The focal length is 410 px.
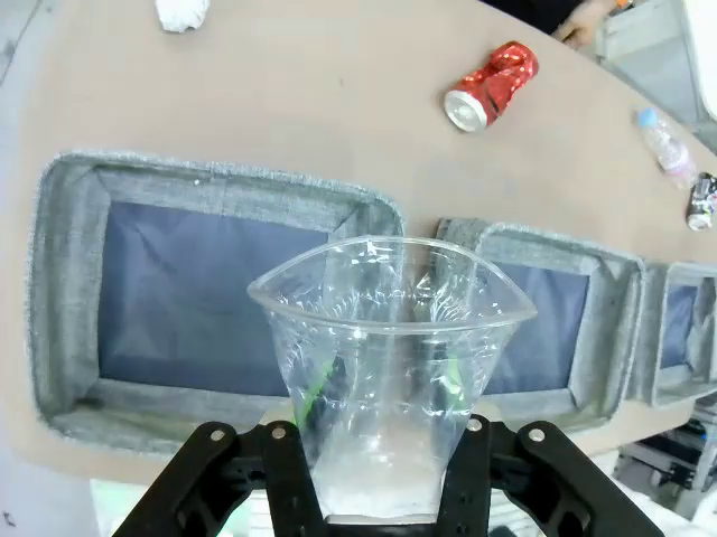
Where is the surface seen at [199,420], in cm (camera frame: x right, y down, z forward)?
(-15.2, 13.5, 34.3)

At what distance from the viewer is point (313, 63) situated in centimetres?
35.8

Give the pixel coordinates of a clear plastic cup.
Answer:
(388,368)

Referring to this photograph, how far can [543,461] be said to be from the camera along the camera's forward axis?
0.097m

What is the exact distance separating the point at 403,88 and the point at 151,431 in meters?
0.403

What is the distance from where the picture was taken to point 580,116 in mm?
469

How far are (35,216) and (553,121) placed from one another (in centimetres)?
55.3

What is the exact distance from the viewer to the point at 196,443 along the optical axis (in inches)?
4.11

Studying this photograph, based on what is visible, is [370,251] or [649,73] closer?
[370,251]

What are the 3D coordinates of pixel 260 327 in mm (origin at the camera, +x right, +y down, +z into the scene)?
(-93, 47, 361)

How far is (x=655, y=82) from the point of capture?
1.256 meters

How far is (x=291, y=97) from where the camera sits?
35.5 cm

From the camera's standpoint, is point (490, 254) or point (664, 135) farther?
point (664, 135)

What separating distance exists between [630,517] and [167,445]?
0.308m

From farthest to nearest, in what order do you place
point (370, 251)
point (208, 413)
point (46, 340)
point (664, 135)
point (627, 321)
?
point (664, 135)
point (627, 321)
point (208, 413)
point (46, 340)
point (370, 251)

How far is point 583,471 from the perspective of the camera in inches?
3.49

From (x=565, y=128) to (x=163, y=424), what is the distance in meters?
0.567

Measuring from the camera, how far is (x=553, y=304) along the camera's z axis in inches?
18.34
